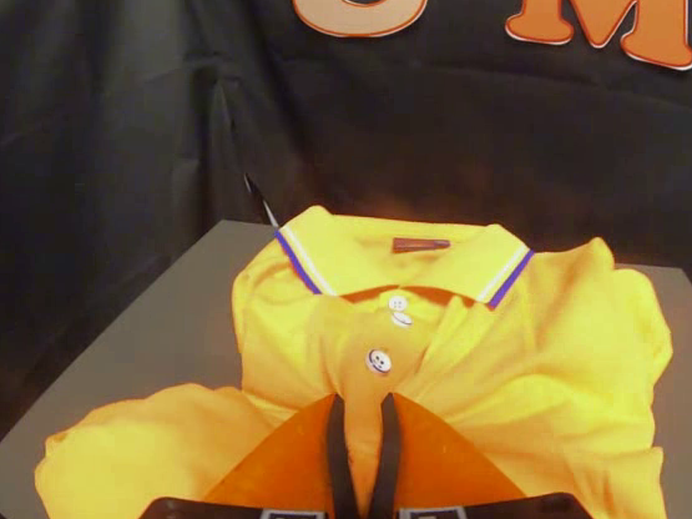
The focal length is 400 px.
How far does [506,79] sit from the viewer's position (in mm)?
623

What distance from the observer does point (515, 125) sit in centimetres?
67.8

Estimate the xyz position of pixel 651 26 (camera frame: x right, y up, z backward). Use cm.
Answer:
(55.2, 47.2, -43.4)

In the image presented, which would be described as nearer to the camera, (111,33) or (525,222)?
(111,33)

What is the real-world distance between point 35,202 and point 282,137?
21.65 inches

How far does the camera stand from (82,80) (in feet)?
1.730

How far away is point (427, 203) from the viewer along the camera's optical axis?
86.6cm

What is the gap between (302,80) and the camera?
29.53 inches

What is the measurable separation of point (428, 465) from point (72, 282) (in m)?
0.777

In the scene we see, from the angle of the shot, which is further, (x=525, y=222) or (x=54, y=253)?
(x=525, y=222)

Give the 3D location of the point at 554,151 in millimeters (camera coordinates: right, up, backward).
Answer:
(407, 237, -684)

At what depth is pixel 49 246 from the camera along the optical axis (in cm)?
58.1

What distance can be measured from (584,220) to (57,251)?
41.74 inches

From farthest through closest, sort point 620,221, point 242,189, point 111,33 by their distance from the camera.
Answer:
point 242,189
point 620,221
point 111,33

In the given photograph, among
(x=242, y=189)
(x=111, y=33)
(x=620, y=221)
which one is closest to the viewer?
(x=111, y=33)

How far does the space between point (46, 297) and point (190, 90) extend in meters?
0.558

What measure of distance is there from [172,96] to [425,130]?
52.3cm

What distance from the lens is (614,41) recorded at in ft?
1.610

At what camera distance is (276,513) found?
0.067 m

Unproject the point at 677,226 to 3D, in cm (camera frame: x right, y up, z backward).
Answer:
(74.5, 6.8, -67.1)

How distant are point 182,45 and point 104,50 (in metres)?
0.182

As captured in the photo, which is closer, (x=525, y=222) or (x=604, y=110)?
(x=604, y=110)

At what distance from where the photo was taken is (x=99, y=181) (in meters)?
0.637
